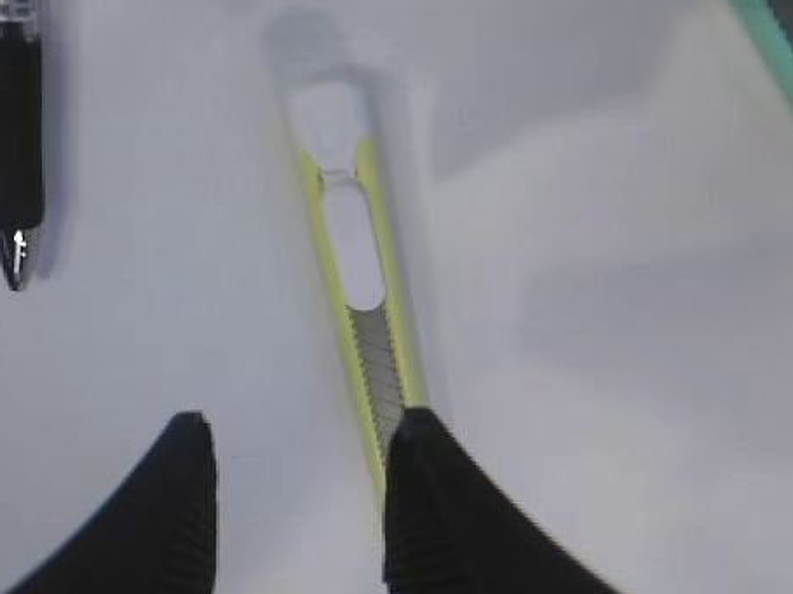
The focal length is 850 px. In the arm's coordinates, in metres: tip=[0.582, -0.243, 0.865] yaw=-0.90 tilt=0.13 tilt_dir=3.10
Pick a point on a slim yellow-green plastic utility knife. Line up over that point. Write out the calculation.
Slim yellow-green plastic utility knife: at (358, 290)
Spot straight below the gripper: (316, 243)
Offset right in the picture ≈ 0.009 m
Offset up in the picture ≈ -0.010 m
Picture right, in the arm's axes = (cos(yaw), sin(yaw)) = (cos(-0.90), sin(-0.90)) = (0.622, -0.783)
Picture up, in the arm's axes = (-sin(yaw), cos(yaw)) = (0.783, 0.622)
Move = offset right × picture right + offset up × picture up = 0.009 × (0.622, -0.783) + (-0.010) × (0.783, 0.622) = (-0.002, -0.013) m
Target = tip + move = (0.582, -0.243) + (-0.002, -0.013) = (0.580, -0.256) m
Length of the move = √((-0.002)² + (-0.013)²) = 0.013 m
Lined up before moving (within 0.02 m)? 0.013 < 0.02, so yes
